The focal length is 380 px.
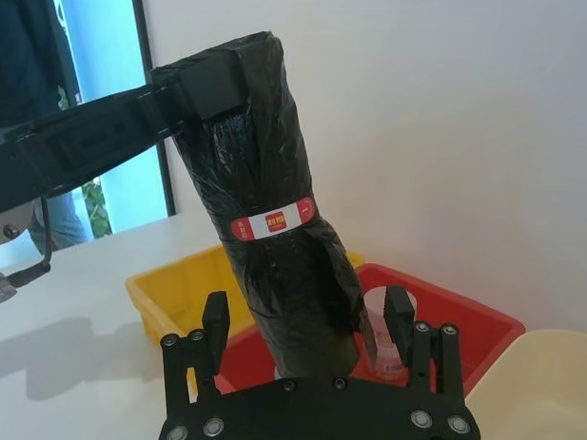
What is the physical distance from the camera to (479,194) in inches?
15.86

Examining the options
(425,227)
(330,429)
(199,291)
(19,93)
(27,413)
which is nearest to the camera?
(330,429)

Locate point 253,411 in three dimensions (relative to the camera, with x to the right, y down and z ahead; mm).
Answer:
(-11, 55, 106)

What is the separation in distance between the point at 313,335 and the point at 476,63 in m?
0.329

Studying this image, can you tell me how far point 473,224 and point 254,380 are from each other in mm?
287

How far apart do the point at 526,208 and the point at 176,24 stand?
27.98 inches

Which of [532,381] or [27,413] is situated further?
[27,413]

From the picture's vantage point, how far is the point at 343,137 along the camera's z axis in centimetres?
51.8

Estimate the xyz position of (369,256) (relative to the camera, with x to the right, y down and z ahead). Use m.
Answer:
(0.110, 0.052, 0.542)

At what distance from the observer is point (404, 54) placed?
419 millimetres

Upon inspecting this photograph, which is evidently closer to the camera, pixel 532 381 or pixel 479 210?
pixel 532 381

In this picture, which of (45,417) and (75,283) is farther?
(75,283)

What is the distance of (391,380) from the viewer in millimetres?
363

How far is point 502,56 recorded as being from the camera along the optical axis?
0.347 meters

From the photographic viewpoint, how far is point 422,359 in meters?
0.139

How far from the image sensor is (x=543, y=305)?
0.384m

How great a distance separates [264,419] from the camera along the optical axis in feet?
0.339

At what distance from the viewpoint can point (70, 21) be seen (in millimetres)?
1242

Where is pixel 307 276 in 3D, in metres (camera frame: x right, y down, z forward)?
(0.007, 0.026, 0.172)

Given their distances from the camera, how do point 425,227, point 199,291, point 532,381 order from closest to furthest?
point 532,381 → point 425,227 → point 199,291

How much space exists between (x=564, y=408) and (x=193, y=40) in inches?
30.46

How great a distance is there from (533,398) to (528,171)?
0.210 meters

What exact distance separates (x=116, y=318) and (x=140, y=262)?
0.501 ft
